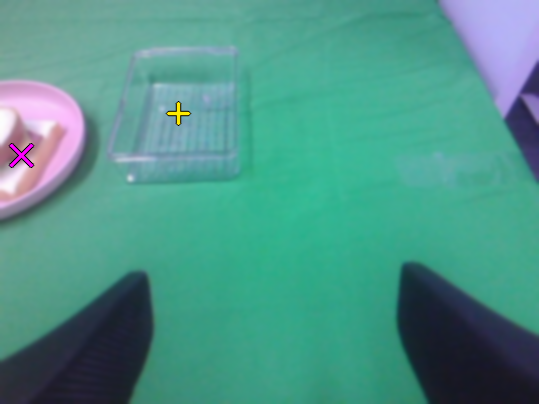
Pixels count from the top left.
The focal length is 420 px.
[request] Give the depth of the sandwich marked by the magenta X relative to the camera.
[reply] Roughly 17.5in.
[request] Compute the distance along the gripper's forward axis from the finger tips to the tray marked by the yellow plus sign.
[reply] About 17.0in along the axis.
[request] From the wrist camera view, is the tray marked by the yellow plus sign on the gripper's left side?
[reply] yep
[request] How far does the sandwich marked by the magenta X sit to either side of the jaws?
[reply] Probably 10.0in to the left.
